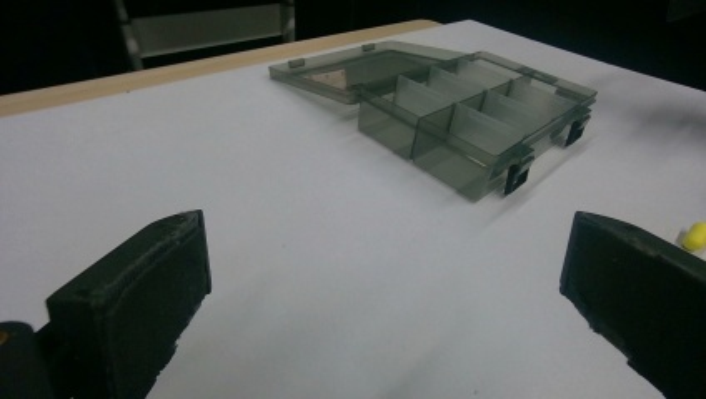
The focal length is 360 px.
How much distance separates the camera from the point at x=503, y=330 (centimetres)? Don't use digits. Nineteen centimetres.
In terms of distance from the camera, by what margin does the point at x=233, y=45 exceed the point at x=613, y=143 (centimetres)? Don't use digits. One hundred forty-four centimetres.
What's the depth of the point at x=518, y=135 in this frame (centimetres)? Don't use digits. Twenty-seven centimetres.
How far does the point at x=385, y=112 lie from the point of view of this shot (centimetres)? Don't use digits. Twenty-eight centimetres.
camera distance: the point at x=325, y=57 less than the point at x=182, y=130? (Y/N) N.
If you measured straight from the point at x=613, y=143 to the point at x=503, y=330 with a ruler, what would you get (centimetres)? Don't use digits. Twenty-seven centimetres.
